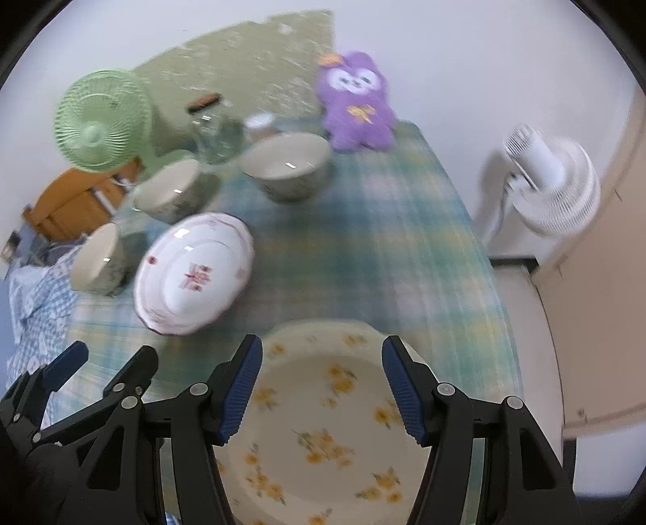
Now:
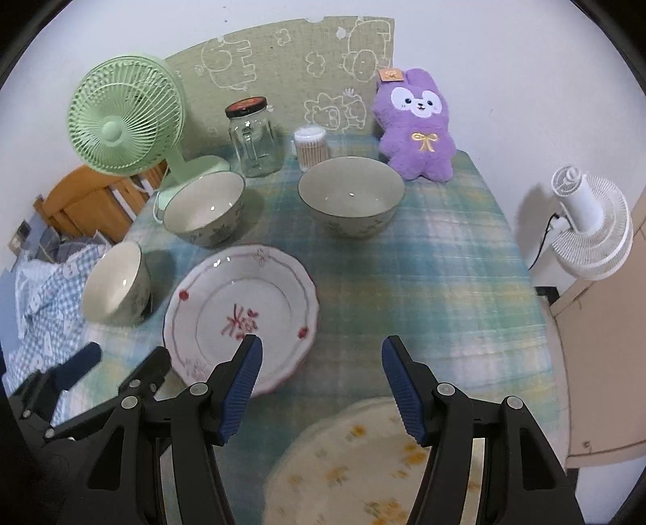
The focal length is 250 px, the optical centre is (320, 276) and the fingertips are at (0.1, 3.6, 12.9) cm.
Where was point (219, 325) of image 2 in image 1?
[179, 281]
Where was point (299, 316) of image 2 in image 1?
[239, 263]
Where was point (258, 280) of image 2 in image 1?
[210, 241]
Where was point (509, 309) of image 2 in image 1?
[447, 252]
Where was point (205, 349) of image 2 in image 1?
[168, 302]
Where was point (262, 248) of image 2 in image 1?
[214, 215]
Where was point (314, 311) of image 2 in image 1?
[251, 257]
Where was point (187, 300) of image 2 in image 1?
[155, 264]
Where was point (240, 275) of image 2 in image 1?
[196, 240]
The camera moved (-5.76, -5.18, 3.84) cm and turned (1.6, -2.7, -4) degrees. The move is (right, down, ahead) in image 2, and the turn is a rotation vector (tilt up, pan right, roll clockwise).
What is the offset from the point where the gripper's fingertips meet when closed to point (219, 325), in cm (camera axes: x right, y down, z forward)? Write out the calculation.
Same point in image 1: (179, 281)
Lens distortion: too large to triangulate
Depth by eye ≈ 25.9 cm
Right of the camera ≈ -11.4 cm
Down from the camera ≈ 5.5 cm
From the fingertips = (right, down, depth) − fingertips = (-11.4, 5.5, 25.9) − (0.1, 3.6, 12.9) = (-11.5, 1.9, 13.0) cm
Between the fingers? no
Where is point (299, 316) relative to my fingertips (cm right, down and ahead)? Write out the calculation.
Same point in image 1: (239, 263)
Lens distortion: small
Corrected for the turn = (239, 263) rotated by (-1.6, 2.7, 4) degrees = (253, 265)
Shift in y = 265 − 316 = -51 px
Pixels from centre = 265 − 276 = -11 px
Depth = (focal length × move down − pixels from centre × move ahead) / shift = (250 × (-5.18) − (-11) × 3.84) / (-51) = (-1295 − (-42.24)) / (-51) = -1252.76 / (-51) = 24.6 cm
Right of the camera = (x − centre x) × depth / focal length = (299 − 320) × 24.6 / 250 = -2.1 cm
Down from the camera = (y − centre y) × depth / focal length = (316 − 276) × 24.6 / 250 = 3.9 cm
From the fingertips = (right, down, depth) − fingertips = (-2.1, 3.9, 24.6) − (0.1, 3.6, 12.9) = (-2.2, 0.3, 11.7) cm
Between the fingers? no
